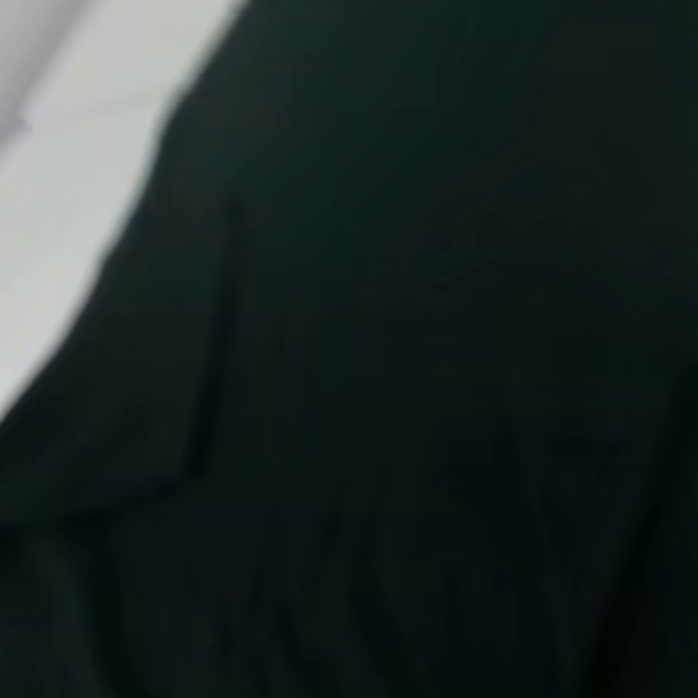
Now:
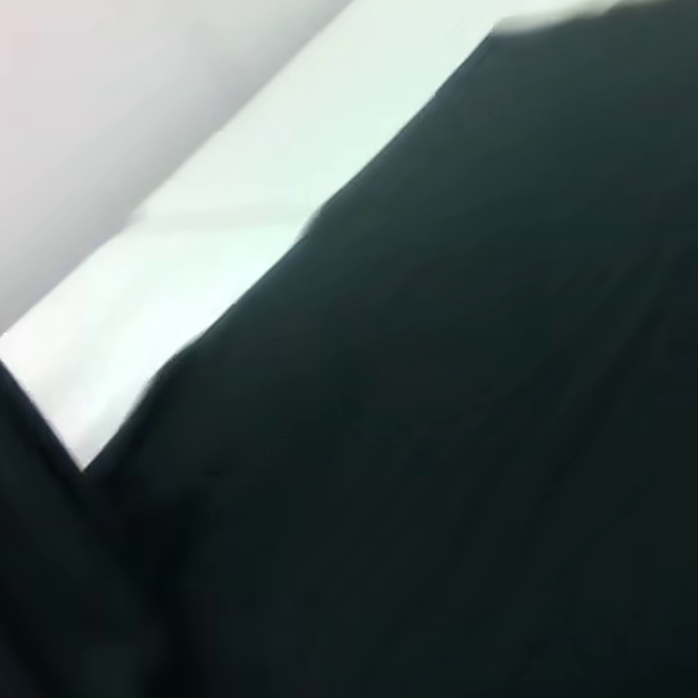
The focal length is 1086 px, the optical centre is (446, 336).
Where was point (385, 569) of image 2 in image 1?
[317, 439]
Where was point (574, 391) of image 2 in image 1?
[458, 230]
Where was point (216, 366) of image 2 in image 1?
[121, 265]
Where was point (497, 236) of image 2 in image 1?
[361, 77]
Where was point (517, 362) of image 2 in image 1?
[401, 210]
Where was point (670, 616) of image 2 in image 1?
[573, 434]
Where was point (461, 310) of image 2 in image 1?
[340, 164]
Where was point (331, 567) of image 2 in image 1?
[269, 447]
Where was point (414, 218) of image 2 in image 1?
[279, 71]
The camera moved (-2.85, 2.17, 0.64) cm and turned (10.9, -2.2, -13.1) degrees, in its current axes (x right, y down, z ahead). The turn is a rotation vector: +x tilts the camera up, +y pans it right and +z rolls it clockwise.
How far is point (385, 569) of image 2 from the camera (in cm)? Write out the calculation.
Match in image 1: (317, 439)
Lens distortion: small
Without the rotation = (317, 439) rotated by (-10.9, 2.2, 13.1) degrees = (311, 622)
Shift in x = 311 - 385 = -74 px
Pixels from centre = 311 - 446 = -135 px
Depth = (focal length * move right - pixels from centre * move ahead) / shift = (1086 * (-2.85) - (-135) * 0.64) / (-74) = (-3095.1 - (-86.4)) / (-74) = -3008.7 / (-74) = 40.7 cm
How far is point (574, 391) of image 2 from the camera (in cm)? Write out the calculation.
Match in image 1: (458, 230)
Lens distortion: small
Without the rotation = (458, 230) rotated by (-10.9, 2.2, 13.1) degrees = (500, 446)
Shift in x = 500 - 574 = -74 px
Pixels from centre = 500 - 446 = 54 px
Depth = (focal length * move right - pixels from centre * move ahead) / shift = (1086 * (-2.85) - 54 * 0.64) / (-74) = (-3095.1 - 34.56) / (-74) = -3129.66 / (-74) = 42.3 cm
